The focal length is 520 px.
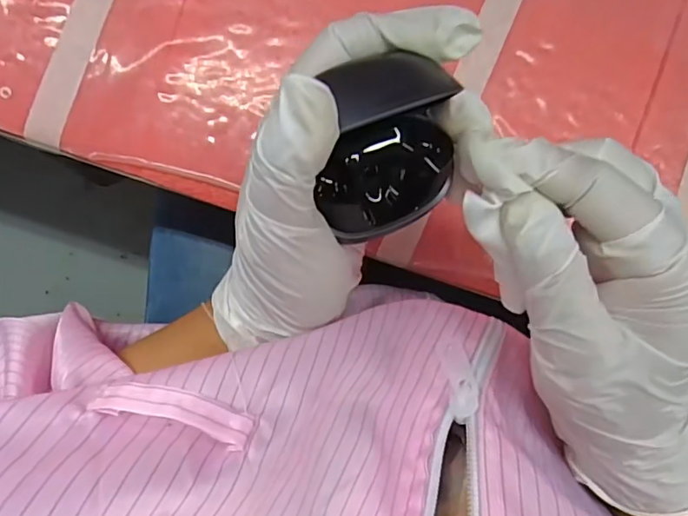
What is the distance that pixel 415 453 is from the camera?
18.7 cm

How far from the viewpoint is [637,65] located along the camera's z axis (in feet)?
0.97

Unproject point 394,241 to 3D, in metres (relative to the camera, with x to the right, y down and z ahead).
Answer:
(0.030, -0.010, 0.299)

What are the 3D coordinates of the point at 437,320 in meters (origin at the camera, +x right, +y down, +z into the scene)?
(0.038, 0.026, 0.212)

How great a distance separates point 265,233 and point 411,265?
0.517 ft

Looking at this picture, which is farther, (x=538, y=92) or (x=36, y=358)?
(x=538, y=92)

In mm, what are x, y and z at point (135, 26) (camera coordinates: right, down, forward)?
(-114, -126, 281)

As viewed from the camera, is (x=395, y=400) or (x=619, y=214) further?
(x=395, y=400)

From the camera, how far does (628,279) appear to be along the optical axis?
0.16 metres

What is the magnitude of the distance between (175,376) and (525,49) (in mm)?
255

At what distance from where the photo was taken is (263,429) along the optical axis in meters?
0.15

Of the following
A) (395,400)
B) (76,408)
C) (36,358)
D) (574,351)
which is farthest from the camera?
(36,358)

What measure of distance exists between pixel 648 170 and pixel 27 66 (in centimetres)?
30.4

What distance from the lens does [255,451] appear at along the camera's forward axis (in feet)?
0.48

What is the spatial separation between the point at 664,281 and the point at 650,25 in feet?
0.69

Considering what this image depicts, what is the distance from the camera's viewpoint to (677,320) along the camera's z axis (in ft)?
0.52

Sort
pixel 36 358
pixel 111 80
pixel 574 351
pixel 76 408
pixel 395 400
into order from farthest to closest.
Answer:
pixel 111 80, pixel 36 358, pixel 395 400, pixel 574 351, pixel 76 408

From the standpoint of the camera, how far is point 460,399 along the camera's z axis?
187mm

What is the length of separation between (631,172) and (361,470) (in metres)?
0.14

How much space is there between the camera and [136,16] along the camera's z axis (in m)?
0.28

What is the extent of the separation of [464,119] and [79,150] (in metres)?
0.22

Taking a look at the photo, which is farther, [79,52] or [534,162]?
[79,52]

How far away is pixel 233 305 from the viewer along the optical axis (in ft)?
0.67
